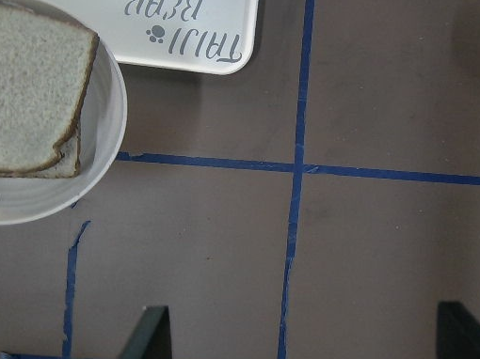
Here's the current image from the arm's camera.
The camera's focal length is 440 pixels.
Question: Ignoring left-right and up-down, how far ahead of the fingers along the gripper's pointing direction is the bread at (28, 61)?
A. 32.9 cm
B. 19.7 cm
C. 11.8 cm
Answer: B

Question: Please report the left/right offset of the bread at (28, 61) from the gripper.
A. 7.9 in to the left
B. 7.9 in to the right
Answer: A

